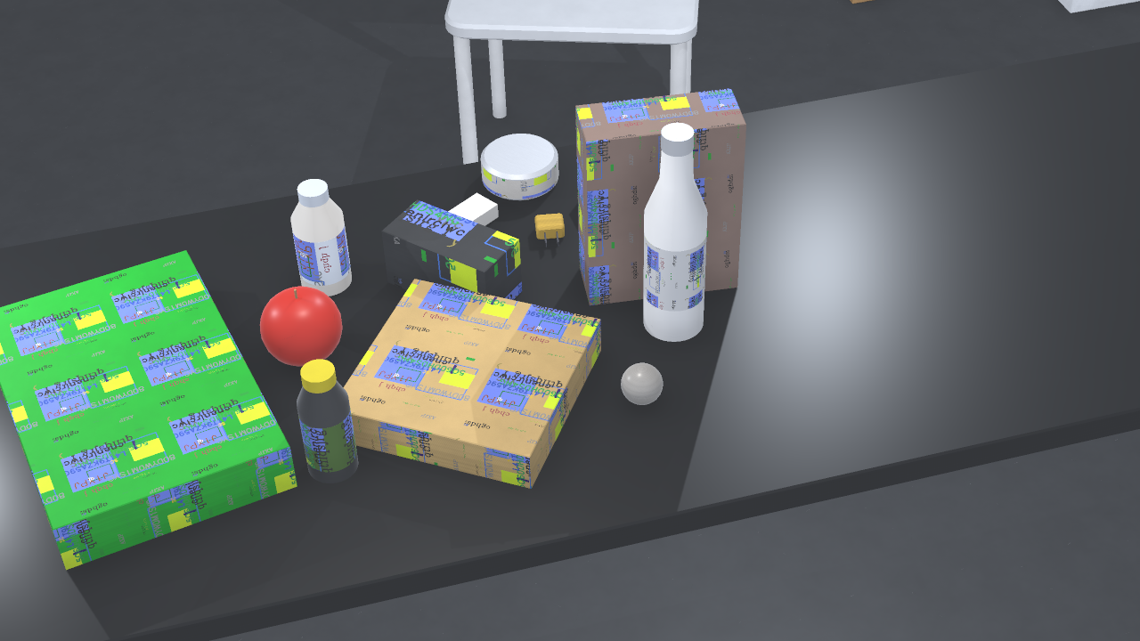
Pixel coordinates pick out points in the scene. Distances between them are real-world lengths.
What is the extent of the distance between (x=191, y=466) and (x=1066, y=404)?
2.654ft

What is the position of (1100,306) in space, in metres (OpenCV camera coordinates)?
(0.532, -0.014, 1.710)

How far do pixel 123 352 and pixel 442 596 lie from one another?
3.520 ft

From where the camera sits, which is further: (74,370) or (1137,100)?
(1137,100)

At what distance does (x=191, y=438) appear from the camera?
1525 mm

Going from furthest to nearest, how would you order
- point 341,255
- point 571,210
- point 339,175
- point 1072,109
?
point 339,175 > point 1072,109 > point 571,210 > point 341,255

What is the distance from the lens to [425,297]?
1.68 m

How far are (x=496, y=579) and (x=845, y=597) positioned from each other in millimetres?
529

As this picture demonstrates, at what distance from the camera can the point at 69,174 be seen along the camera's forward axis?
11.220 feet

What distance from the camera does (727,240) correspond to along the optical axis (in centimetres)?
170.1

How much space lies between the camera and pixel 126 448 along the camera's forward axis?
1.52m

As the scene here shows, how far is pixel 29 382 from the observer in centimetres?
158.5

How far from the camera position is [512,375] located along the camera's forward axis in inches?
62.74

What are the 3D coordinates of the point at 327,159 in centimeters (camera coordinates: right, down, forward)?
(-48.9, -32.4, 343.8)

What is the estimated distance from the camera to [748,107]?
3542 mm

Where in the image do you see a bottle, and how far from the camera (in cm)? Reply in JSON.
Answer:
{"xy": [321, 239], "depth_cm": 170.1}

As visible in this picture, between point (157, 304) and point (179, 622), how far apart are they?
36.1 cm

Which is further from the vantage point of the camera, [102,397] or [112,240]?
[112,240]
